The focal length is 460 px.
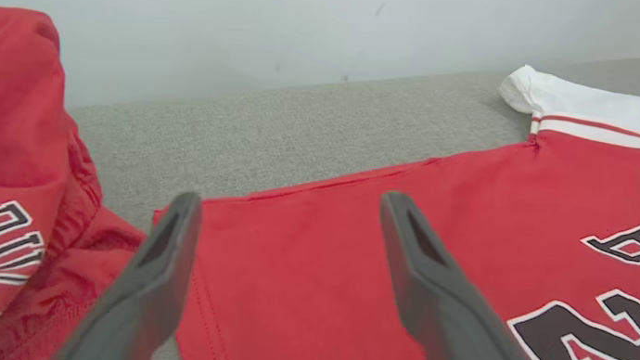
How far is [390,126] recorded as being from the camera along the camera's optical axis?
31.8 centimetres

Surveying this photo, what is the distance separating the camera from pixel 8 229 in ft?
0.476

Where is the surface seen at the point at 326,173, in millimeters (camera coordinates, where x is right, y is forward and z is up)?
(3, 267, 4)

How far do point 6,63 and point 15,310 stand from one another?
3.44 inches

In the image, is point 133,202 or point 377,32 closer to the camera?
point 133,202

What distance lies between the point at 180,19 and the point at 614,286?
1.345 feet

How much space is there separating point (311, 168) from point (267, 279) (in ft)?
0.269

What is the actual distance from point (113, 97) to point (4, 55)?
343 millimetres

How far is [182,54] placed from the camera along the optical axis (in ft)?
1.527

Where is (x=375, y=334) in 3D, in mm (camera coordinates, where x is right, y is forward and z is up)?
(23, 197, -65)

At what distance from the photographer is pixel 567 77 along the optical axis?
0.449m

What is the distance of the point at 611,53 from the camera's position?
2.363 feet

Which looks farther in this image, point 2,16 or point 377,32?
point 377,32

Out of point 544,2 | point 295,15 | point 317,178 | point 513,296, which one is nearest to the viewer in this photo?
point 513,296

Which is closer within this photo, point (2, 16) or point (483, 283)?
point (2, 16)

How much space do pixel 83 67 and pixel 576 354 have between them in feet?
1.503

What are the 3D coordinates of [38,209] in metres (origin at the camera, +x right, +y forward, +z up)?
(-0.100, 0.153, -0.011)

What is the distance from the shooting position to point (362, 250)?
22.8 centimetres

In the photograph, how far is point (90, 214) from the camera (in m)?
0.185

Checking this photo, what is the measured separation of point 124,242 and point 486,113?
276 mm

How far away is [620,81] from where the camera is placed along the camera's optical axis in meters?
0.458

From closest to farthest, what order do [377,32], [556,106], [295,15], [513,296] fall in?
[513,296] < [556,106] < [295,15] < [377,32]

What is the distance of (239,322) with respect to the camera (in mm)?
189
